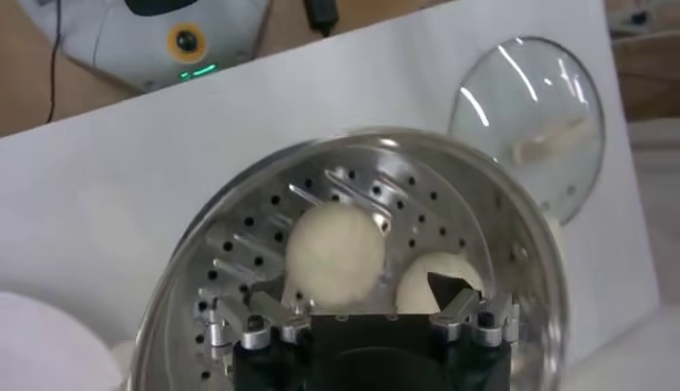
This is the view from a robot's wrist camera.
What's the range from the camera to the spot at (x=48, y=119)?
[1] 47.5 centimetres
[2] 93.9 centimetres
2
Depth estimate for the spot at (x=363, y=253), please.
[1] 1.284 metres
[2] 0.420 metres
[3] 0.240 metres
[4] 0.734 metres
3
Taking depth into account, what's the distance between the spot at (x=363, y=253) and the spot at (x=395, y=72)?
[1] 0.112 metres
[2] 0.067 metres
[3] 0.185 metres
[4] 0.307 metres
4
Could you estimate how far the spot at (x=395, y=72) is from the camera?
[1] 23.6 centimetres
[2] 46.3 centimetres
2
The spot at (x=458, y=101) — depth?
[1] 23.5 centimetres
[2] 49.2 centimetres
2
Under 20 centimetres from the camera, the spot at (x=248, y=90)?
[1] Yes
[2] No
2
